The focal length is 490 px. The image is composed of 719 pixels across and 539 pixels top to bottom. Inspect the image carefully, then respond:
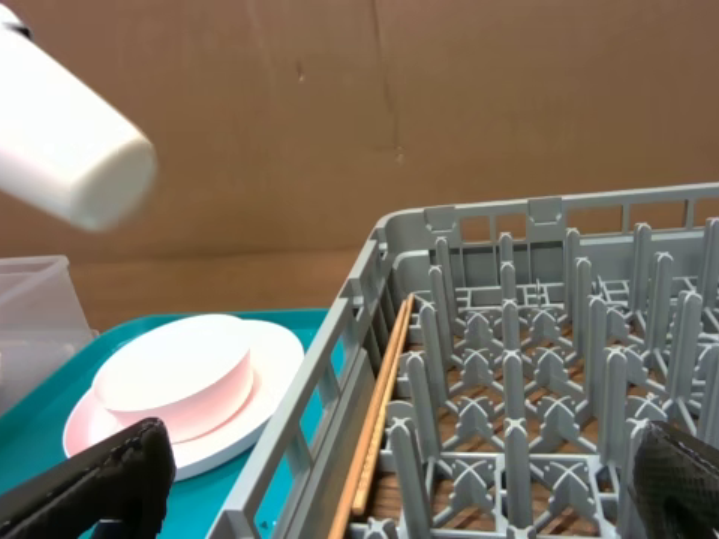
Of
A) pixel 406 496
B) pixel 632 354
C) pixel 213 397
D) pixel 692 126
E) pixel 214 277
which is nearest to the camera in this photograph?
pixel 406 496

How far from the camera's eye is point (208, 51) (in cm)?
59.5

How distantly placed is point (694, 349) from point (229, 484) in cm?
31.3

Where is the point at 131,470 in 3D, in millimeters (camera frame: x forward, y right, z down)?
(86, -38, 34)

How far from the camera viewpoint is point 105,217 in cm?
26.9

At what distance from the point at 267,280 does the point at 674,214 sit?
0.458m

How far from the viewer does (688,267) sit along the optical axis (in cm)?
40.4

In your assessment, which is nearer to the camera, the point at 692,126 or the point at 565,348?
the point at 565,348

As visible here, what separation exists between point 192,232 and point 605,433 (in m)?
0.620

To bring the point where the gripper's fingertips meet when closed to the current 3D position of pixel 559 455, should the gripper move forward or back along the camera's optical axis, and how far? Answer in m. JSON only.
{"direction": "forward", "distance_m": 0.179}

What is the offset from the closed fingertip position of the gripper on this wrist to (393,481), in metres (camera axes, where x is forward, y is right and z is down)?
(0.205, 0.013, 0.096)

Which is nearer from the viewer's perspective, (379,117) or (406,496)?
(406,496)

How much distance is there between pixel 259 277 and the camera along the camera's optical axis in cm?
64.0

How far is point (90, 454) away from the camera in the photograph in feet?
0.261

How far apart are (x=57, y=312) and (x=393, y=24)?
45.1 cm

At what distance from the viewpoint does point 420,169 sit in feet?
1.933

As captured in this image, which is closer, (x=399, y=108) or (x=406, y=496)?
(x=406, y=496)

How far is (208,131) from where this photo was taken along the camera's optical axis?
2.119 ft

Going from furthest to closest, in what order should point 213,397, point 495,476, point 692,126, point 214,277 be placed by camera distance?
point 214,277 > point 692,126 > point 213,397 > point 495,476

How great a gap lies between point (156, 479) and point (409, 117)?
52.7cm

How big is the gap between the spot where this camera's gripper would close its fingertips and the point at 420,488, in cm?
16.1

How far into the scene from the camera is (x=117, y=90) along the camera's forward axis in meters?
0.658

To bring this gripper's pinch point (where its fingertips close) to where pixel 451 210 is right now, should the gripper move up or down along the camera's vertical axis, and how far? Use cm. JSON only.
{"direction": "up", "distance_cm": 8.9}

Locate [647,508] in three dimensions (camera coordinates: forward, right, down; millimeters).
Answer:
(86, 54, 45)

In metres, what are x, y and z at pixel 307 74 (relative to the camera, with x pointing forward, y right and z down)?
(0.574, -0.059, -0.229)

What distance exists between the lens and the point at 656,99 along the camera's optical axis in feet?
1.585

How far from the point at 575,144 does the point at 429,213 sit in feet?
0.694
